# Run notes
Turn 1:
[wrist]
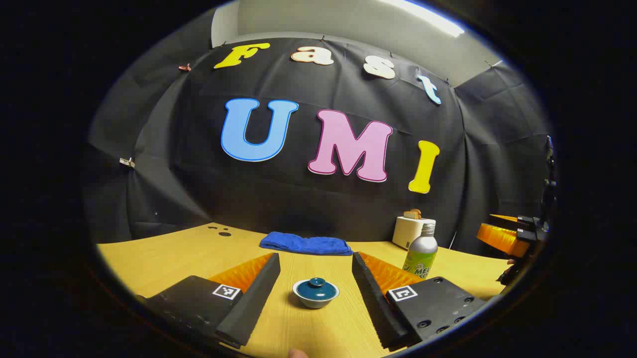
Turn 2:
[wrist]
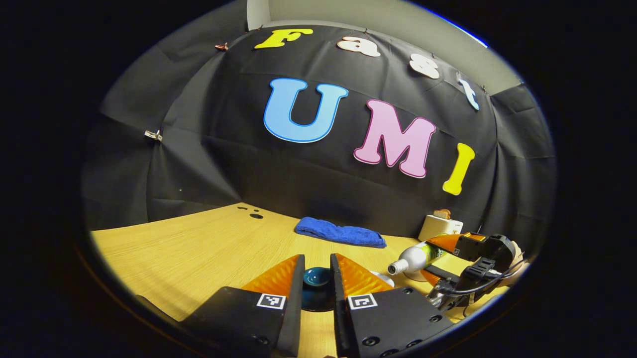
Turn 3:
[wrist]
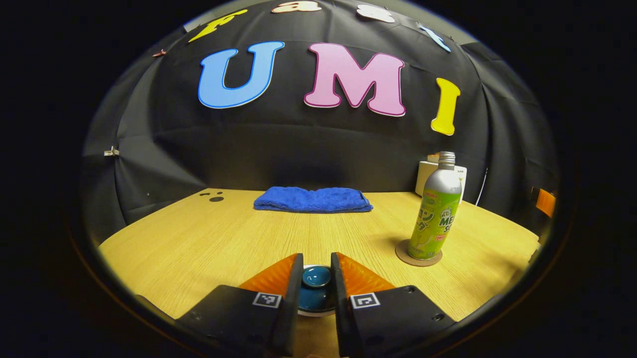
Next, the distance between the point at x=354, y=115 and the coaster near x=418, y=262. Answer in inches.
20.7
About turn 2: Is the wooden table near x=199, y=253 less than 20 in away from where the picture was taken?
yes
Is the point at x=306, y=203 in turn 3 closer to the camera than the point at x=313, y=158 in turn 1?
yes
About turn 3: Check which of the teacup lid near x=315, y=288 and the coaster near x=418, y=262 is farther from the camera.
coaster
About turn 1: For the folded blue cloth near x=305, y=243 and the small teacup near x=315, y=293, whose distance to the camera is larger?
folded blue cloth
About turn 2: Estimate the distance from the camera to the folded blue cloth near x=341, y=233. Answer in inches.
23.1
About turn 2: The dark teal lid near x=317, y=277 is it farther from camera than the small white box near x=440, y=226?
no
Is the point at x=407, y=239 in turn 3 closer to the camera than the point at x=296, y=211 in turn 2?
yes
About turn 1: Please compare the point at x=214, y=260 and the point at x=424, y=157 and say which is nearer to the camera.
point at x=214, y=260
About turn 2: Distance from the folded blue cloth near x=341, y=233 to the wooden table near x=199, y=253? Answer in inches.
19.4
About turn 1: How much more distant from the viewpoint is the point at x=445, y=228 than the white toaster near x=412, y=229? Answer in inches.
5.8
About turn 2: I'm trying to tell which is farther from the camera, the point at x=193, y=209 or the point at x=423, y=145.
point at x=423, y=145
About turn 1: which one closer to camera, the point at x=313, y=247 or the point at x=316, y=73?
point at x=313, y=247
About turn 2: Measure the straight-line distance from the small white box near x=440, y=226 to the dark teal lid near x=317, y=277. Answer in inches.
29.5
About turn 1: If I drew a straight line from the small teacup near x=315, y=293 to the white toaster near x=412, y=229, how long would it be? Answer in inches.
23.7
